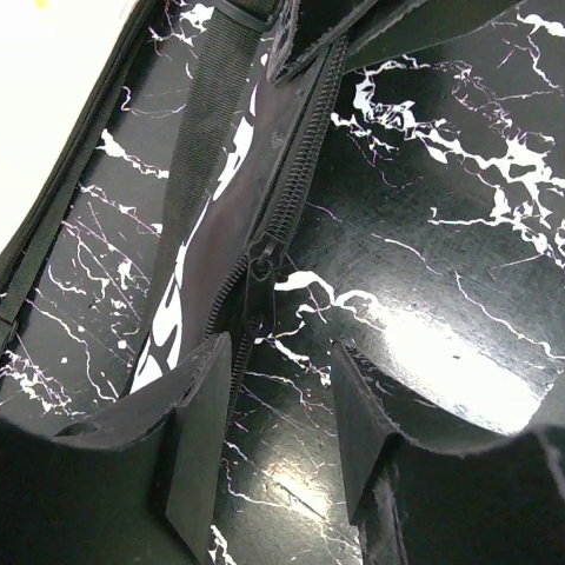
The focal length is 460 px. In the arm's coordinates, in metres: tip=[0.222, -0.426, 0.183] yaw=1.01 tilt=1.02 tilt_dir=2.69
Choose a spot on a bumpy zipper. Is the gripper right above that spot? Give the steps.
Bumpy zipper: pixel (258, 265)
Spot straight below the gripper: (321, 350)
Gap right in the image ≈ -0.005 m
Gap up in the image ≈ 0.024 m
Image right, in the arm's axes = (cos(yaw), sin(yaw)) = (cos(1.01), sin(1.01)) = (0.532, 0.847)
Image up, in the arm's axes = (-sin(yaw), cos(yaw)) = (-0.847, 0.532)
Move = gap right × image right + gap up × image up = -0.005 × (0.532, 0.847) + 0.024 × (-0.847, 0.532) = (-0.023, 0.009) m
New position = tip + move = (0.222, -0.426) + (-0.023, 0.009) = (0.199, -0.417) m
Length of the move = √((-0.023)² + 0.009²) = 0.025 m
Lined up (within 0.02 m)? 0.025 ≥ 0.02, so no
